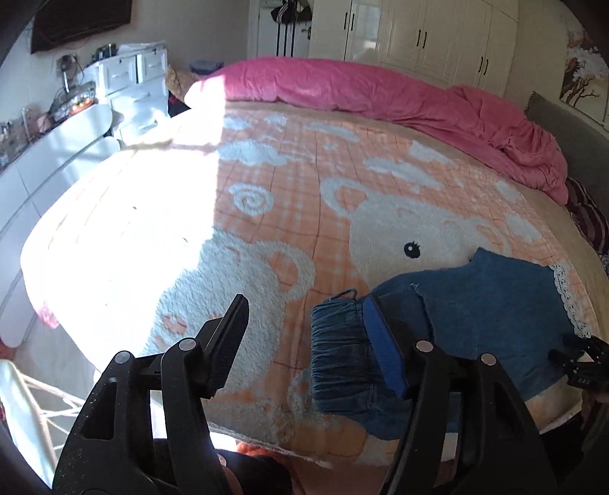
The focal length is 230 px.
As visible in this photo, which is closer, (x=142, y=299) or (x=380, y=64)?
(x=142, y=299)

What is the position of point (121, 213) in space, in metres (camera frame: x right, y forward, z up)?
(-0.285, 0.282, 0.048)

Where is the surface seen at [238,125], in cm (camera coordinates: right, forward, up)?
(-16.5, 52.1, 29.8)

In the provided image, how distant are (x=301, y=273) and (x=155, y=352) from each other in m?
0.173

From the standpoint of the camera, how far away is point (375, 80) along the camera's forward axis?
2.179 ft

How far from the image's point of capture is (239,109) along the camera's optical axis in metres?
0.639

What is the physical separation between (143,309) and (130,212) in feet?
0.584

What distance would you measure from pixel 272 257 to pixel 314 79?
71.1 centimetres

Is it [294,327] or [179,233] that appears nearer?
[294,327]

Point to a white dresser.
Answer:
(128,76)

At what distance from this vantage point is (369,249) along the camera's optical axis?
11.18 inches

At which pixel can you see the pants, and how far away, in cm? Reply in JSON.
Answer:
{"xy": [487, 304], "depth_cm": 21.8}

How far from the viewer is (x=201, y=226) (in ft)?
0.917

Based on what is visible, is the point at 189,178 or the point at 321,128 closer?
the point at 189,178

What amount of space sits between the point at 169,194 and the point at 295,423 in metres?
0.346

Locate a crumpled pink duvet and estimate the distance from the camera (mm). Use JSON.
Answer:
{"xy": [380, 91], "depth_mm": 672}

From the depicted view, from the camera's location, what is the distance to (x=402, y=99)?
668 millimetres

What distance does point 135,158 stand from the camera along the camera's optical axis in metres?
0.392

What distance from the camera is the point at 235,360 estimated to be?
182 mm

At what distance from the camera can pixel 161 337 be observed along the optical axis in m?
0.182
